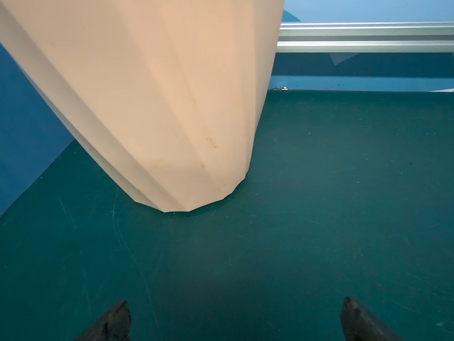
The peach ribbed flowerpot at pixel (149, 91) — how far ahead of the fingertips along the approach axis? (in centimeters)
5.1cm.
Relative to the hand, does the peach ribbed flowerpot at pixel (149, 91) fall on the left or right?
Left.
The peach ribbed flowerpot at pixel (149, 91) - up or down from the gripper's centerline in the wrist image?
Up.
